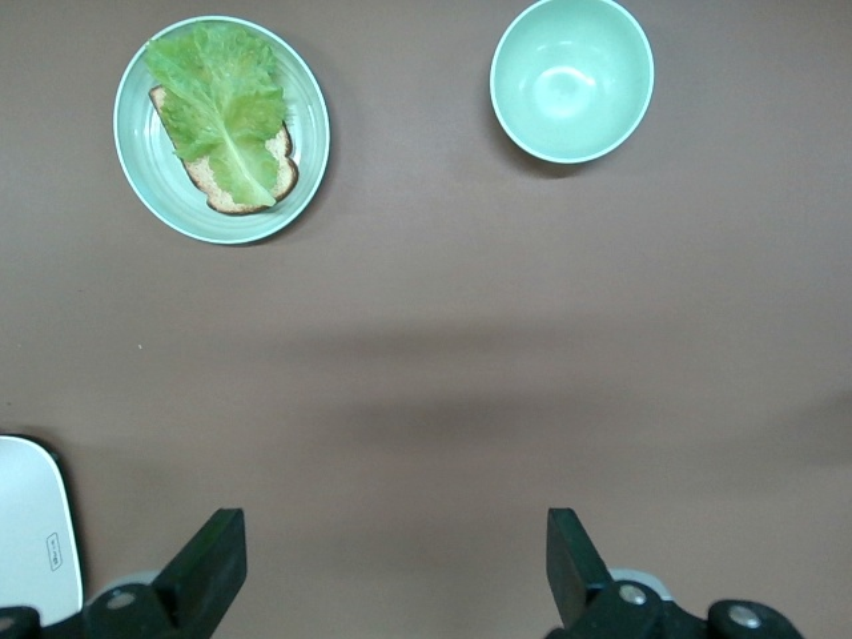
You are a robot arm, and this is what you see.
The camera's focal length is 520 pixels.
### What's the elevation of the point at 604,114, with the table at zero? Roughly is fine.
2cm

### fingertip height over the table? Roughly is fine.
36cm

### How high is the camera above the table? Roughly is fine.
51cm

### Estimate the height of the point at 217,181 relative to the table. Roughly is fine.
3cm

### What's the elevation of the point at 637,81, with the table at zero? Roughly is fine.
4cm

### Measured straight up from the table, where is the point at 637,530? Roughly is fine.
0cm

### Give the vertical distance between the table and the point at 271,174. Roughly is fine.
3cm

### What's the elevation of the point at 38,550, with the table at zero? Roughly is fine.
6cm

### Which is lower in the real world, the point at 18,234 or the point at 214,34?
The point at 18,234

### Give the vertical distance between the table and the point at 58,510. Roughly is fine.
3cm

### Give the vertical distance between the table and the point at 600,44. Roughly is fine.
3cm

